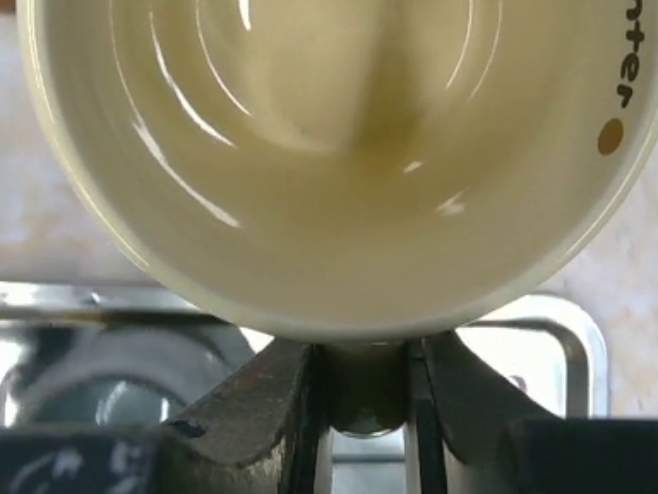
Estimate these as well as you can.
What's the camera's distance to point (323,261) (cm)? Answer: Around 11.1 cm.
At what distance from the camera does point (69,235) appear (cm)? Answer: Somewhere near 34.8 cm.
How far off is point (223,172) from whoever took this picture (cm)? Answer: 12.3 cm.
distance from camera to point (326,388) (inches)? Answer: 3.5 in.
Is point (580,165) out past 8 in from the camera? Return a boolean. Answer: False
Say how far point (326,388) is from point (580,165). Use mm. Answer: Straight line: 50 mm.
